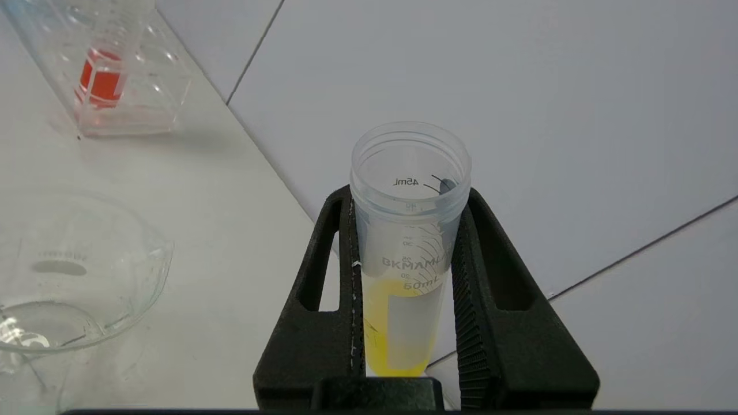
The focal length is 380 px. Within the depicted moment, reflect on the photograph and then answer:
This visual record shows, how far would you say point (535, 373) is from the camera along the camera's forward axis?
68 millimetres

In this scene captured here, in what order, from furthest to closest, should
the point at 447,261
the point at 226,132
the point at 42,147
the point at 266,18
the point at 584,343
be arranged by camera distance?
the point at 226,132
the point at 266,18
the point at 584,343
the point at 42,147
the point at 447,261

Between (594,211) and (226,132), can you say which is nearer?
(594,211)

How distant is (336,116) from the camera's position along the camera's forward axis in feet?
1.303

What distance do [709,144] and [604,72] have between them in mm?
84

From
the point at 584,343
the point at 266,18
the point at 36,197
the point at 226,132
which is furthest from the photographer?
the point at 226,132

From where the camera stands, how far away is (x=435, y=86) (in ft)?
1.106

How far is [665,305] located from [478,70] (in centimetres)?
23.7

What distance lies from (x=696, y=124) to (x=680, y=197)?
0.168 feet

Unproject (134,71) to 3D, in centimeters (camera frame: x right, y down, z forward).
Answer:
(-19.5, -11.6, 30.6)

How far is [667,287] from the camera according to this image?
11.14 inches

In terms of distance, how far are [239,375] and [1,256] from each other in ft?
0.536

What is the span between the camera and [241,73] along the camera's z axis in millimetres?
451

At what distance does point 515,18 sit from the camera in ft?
0.960

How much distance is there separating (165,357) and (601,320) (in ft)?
1.108

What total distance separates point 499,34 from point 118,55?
307 mm

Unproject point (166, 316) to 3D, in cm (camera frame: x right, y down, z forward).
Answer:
(-14.8, 7.5, 26.9)

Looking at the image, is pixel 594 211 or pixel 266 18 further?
pixel 266 18

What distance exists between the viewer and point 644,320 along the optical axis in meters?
0.296

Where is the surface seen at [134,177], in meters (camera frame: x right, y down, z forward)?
(-0.206, -0.030, 0.323)

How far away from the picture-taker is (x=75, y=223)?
0.737 feet

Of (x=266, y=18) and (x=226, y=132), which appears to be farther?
(x=226, y=132)

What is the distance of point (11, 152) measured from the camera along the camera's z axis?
10.68 inches
